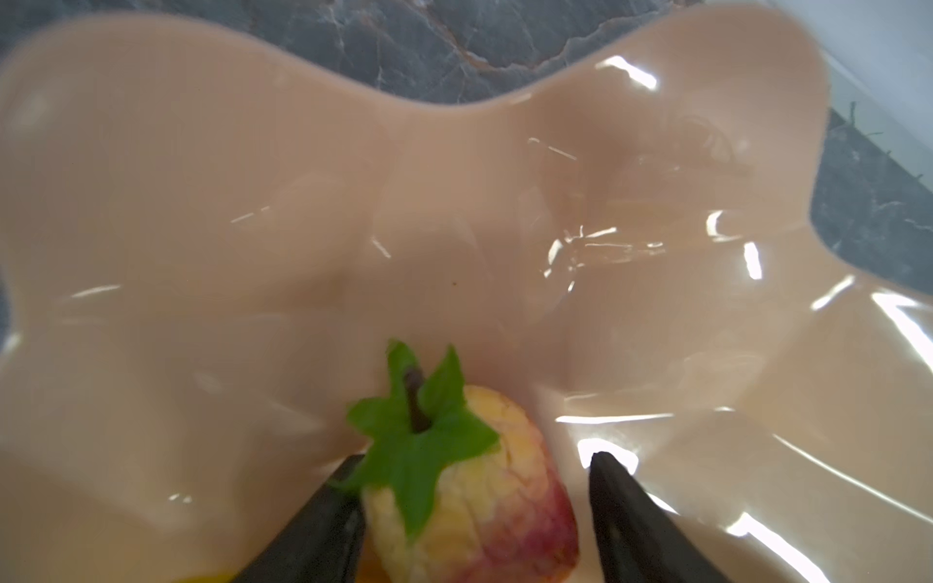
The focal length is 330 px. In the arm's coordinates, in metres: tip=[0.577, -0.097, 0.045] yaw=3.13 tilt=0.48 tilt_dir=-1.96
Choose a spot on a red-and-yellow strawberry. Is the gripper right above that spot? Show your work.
Red-and-yellow strawberry: pixel (455, 478)
Spot straight below the gripper: (468, 477)
Error right in the image ≈ -0.008 m
Error up in the image ≈ 0.017 m
Image right, in the arm's axes = (cos(yaw), sin(yaw)) = (cos(3.13), sin(3.13)) = (-1.000, 0.012)
Image up, in the arm's axes = (-sin(yaw), cos(yaw)) = (-0.012, -1.000)
Move = error right × image right + error up × image up = -0.008 × (-1.000, 0.012) + 0.017 × (-0.012, -1.000) = (0.008, -0.017) m
Goal = tip + move = (0.577, -0.097) + (0.008, -0.017) = (0.585, -0.114) m
Length of the move = √(0.008² + (-0.017)²) = 0.019 m
Lined up (within 0.02 m)? 0.019 < 0.02, so yes
